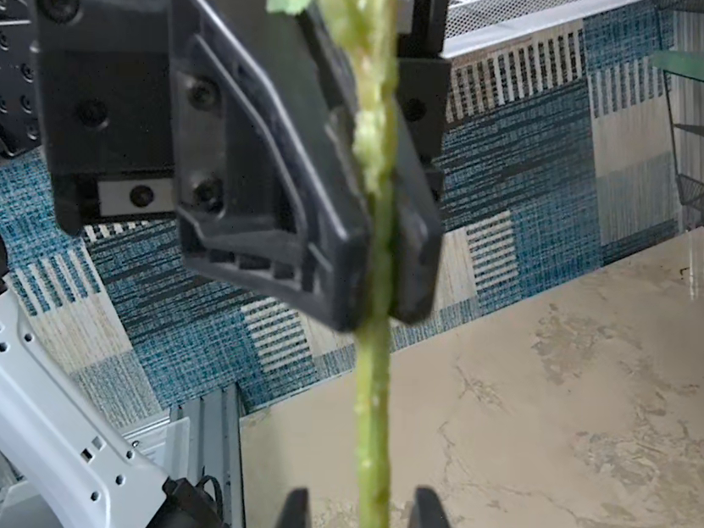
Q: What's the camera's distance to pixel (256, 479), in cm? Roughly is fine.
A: 67
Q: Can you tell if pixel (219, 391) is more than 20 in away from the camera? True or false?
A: True.
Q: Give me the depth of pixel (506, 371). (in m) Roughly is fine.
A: 0.70
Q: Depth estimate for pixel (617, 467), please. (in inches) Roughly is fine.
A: 22
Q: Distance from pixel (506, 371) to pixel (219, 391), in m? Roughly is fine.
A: 0.39
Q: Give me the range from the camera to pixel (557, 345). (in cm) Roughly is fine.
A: 71
